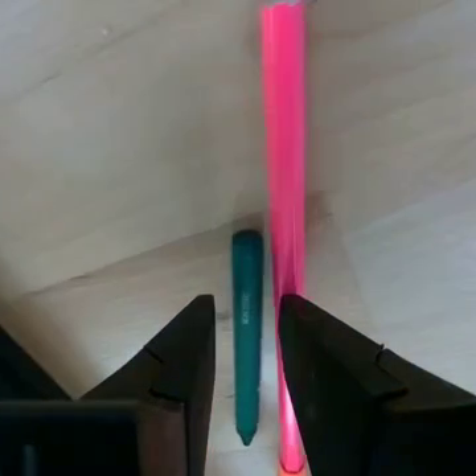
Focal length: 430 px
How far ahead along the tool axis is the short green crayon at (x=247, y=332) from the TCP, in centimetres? roughly 0.8 centimetres
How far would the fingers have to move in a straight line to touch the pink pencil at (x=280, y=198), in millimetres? roughly 32 millimetres
